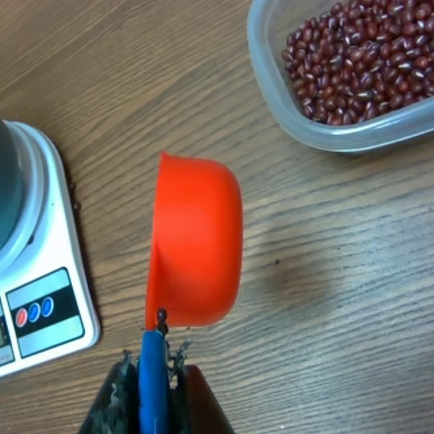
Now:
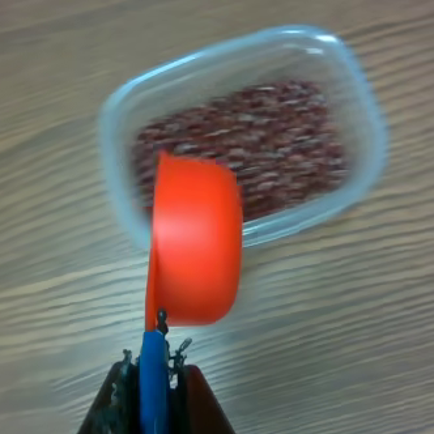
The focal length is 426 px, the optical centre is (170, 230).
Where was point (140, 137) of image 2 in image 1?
[291, 43]
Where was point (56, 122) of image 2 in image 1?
[200, 62]
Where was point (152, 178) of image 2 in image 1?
[310, 83]
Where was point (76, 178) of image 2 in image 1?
[223, 113]
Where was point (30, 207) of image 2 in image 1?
[178, 150]
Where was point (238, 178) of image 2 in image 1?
[424, 56]
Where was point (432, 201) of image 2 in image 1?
out of view
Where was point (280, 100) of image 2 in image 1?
out of view
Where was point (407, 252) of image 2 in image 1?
out of view
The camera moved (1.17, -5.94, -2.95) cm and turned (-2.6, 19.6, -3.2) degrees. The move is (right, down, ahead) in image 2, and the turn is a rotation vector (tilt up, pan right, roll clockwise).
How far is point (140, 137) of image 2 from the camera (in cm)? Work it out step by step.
Same point in image 1: (291, 43)
Lens distortion: small
Without the rotation = (291, 43) rotated by (2.6, -19.6, 3.2) degrees = (154, 30)
Parallax in y = 30 − 137 = -107 px
Pixels from centre = 30 − 230 = -200 px
Depth = (focal length × move down − pixels from centre × move ahead) / parallax = (426 × (-5.94) − (-200) × (-2.95)) / (-107) = (-2530.44 − 590) / (-107) = -3120.44 / (-107) = 29.2 cm
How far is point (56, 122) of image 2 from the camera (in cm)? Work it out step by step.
Same point in image 1: (200, 62)
Lens distortion: small
Without the rotation = (200, 62) rotated by (2.6, -19.6, 3.2) degrees = (61, 31)
Parallax in y = 31 − 122 = -91 px
Pixels from centre = 31 − 230 = -199 px
Depth = (focal length × move down − pixels from centre × move ahead) / parallax = (426 × (-5.94) − (-199) × (-2.95)) / (-91) = (-2530.44 − 587.05) / (-91) = -3117.49 / (-91) = 34.3 cm
